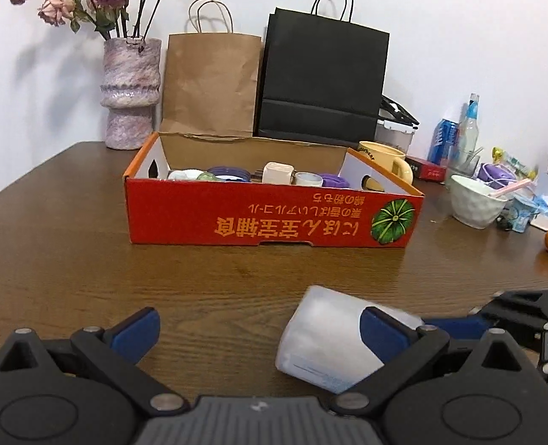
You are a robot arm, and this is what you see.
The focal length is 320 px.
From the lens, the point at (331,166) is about 54.7 centimetres away.
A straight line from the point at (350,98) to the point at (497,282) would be 45.9 centimetres long.
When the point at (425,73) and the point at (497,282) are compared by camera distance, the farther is the point at (425,73).
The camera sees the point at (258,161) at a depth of 51.5 centimetres.
